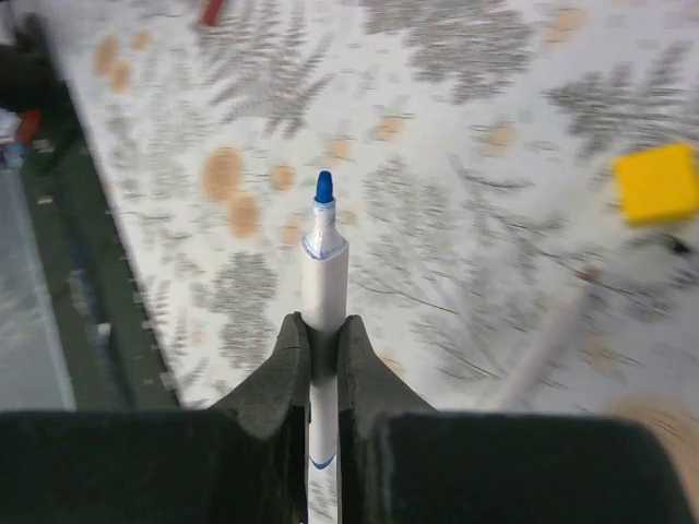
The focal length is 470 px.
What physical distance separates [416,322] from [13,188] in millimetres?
489

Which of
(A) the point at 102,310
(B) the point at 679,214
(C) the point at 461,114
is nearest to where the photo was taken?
(B) the point at 679,214

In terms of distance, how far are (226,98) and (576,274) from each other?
262 millimetres

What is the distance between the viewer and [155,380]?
346 mm

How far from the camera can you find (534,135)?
0.751ft

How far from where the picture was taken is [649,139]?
205 millimetres

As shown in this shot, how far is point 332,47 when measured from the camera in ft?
0.976

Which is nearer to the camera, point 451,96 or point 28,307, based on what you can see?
point 451,96

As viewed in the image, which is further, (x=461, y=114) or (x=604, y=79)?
(x=461, y=114)

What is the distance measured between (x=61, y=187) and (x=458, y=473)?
511mm

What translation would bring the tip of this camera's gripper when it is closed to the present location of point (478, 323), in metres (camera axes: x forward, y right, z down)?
(0.083, 0.070, 0.010)

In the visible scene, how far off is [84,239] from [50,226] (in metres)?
0.060

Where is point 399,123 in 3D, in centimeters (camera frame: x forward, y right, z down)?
(26.7, 2.7, -7.7)

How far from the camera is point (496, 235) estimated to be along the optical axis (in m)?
0.232

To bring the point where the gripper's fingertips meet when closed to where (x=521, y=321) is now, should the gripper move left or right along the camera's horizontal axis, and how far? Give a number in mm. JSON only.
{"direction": "right", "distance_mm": 87}

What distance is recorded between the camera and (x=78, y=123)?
446mm

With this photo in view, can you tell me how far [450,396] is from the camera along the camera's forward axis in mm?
235

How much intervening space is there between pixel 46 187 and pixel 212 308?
0.271 metres

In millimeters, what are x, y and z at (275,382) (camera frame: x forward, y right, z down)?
(89, -14, 23)

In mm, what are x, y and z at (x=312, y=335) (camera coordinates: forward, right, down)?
(126, -10, 20)

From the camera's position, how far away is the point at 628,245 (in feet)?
0.670

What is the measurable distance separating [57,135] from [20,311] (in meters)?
0.182

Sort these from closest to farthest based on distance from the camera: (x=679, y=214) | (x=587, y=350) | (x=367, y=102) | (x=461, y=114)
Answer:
1. (x=679, y=214)
2. (x=587, y=350)
3. (x=461, y=114)
4. (x=367, y=102)

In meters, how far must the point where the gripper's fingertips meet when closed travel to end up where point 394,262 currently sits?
0.116

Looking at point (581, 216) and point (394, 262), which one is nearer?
point (581, 216)

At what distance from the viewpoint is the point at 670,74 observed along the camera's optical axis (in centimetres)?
20.4

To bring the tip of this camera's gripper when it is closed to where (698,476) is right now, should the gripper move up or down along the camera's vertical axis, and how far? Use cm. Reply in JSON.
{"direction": "down", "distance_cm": 6.2}
